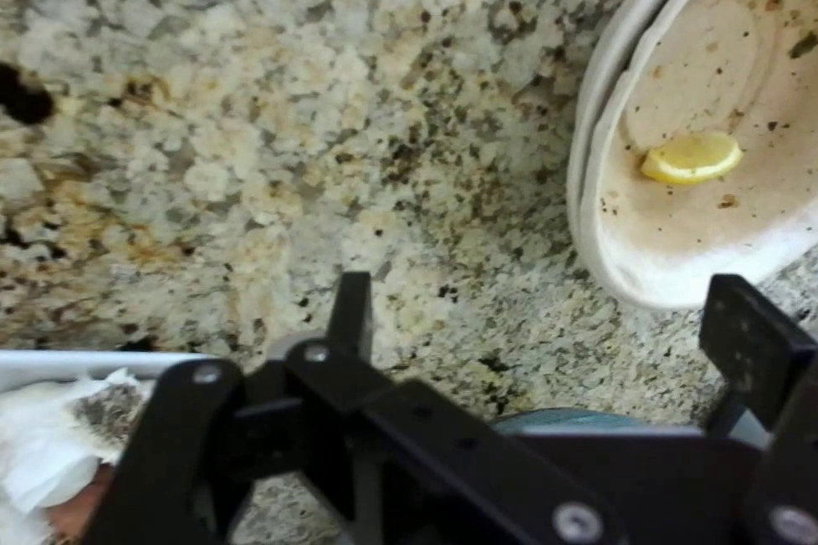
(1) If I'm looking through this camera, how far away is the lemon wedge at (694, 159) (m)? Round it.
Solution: about 0.32 meters
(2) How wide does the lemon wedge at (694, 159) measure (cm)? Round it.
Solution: about 3 centimeters
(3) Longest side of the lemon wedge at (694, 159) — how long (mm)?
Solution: about 56 millimeters
